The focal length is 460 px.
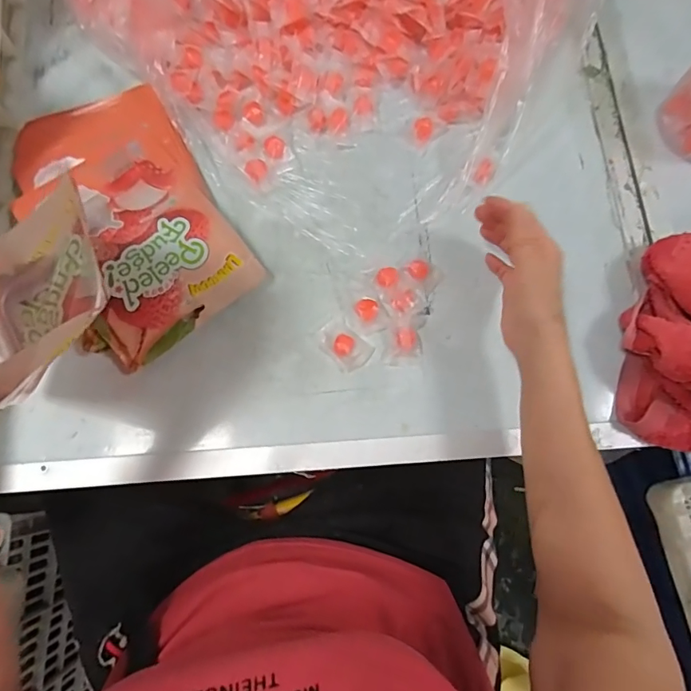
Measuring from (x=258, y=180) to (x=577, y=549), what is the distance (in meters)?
0.432

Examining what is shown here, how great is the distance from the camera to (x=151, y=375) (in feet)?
1.396

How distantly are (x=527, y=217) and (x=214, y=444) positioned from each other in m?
0.335

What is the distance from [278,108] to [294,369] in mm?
293

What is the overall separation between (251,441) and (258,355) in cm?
8.1

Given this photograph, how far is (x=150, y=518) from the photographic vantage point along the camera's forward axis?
1.600ft

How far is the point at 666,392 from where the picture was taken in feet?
1.376

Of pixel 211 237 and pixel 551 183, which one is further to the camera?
pixel 551 183

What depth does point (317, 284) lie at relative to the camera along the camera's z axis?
460 millimetres

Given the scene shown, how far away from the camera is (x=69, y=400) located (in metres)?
0.422

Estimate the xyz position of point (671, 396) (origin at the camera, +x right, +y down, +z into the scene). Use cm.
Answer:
(29.8, 4.7, 41.6)

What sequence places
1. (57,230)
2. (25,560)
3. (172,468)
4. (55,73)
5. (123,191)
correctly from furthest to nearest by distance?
(25,560) → (55,73) → (123,191) → (172,468) → (57,230)

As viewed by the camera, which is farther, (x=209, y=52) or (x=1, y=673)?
(x=209, y=52)

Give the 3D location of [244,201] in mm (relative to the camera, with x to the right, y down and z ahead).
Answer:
(-106, -151, 478)

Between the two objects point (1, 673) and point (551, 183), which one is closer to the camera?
point (1, 673)

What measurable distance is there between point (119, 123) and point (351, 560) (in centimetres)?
49.1

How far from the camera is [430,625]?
0.358 metres

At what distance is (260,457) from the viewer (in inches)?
16.53

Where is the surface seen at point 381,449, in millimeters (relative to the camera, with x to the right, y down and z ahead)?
(34, 97, 423)

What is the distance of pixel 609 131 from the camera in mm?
506

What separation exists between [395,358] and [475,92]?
0.296 metres

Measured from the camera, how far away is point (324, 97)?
49.0 centimetres

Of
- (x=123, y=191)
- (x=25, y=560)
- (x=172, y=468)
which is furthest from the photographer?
(x=25, y=560)
